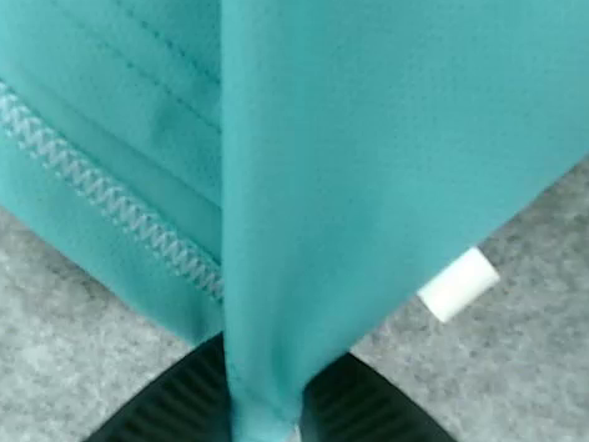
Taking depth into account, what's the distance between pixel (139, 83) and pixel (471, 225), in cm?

6.9

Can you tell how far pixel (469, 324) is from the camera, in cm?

12.4

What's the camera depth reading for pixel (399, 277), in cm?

11.3

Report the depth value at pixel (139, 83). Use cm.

10.5

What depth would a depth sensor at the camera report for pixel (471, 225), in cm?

11.1

